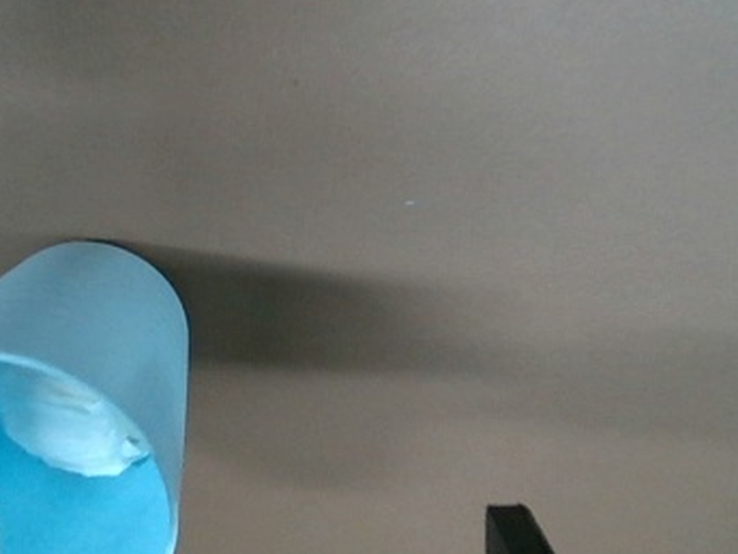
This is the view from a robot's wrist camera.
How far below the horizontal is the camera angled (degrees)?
65°
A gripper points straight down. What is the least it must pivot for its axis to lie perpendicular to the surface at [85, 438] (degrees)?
16°
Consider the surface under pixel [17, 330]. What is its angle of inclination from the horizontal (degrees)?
81°
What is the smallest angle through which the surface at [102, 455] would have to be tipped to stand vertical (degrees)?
69°
